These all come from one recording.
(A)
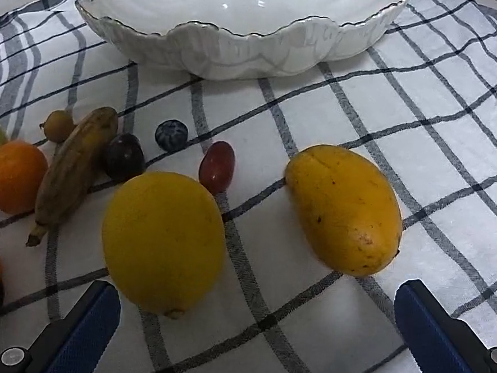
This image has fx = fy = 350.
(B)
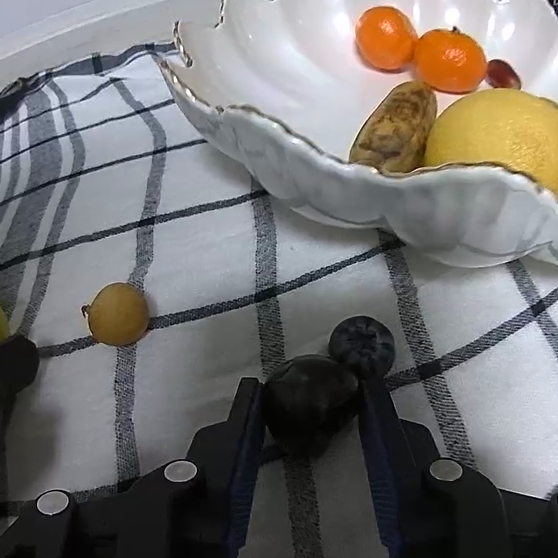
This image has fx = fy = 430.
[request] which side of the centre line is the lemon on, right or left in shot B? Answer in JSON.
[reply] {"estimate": "right"}
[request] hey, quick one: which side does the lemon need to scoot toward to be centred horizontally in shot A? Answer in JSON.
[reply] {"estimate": "right"}
